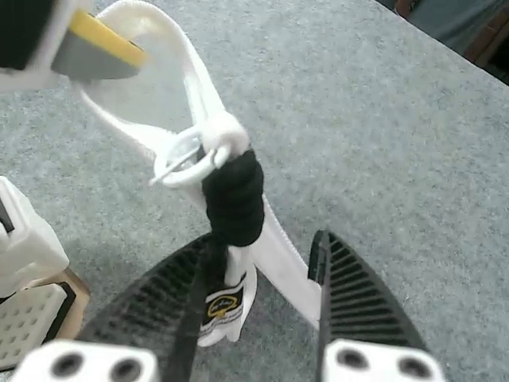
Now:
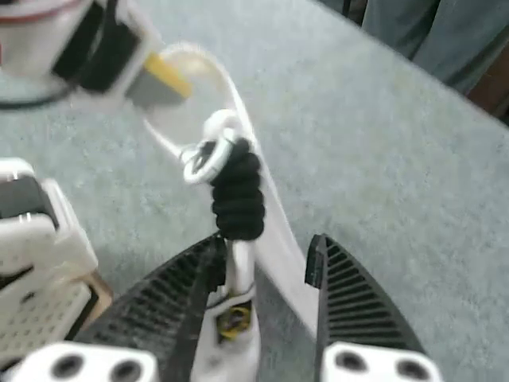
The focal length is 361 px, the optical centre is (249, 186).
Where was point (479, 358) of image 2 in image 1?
[472, 322]
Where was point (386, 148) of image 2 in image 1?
[370, 109]
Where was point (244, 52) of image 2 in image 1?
[212, 11]
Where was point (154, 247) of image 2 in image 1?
[130, 237]
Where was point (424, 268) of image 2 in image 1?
[413, 234]
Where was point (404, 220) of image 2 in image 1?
[391, 185]
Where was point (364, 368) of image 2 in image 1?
on the gripper
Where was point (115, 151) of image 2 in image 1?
[78, 134]
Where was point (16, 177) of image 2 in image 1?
out of view
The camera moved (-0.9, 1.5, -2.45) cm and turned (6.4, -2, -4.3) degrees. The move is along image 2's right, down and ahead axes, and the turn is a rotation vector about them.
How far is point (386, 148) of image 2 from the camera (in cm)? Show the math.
Match in image 1: (370, 109)
Lens distortion: small
With the camera's turn undone = (370, 109) rotated by (-6.4, 2, 4.3) degrees = (386, 159)
Shift in y = 159 - 148 = 11 px
Pixels from centre = 159 - 186 = -27 px
Depth = (focal length * move down - pixels from centre * move ahead) / shift = (361 * 1.5 - (-27) * (-2.45)) / 11 = (541.5 - 66.15) / 11 = 475.35 / 11 = 43.2 cm
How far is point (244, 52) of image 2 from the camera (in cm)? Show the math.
Match in image 1: (212, 11)
Lens distortion: small
With the camera's turn undone = (212, 11) rotated by (-6.4, 2, 4.3) degrees = (237, 57)
Shift in x = 237 - 244 = -7 px, too small to triangulate
Depth by eye: about 51.1 cm
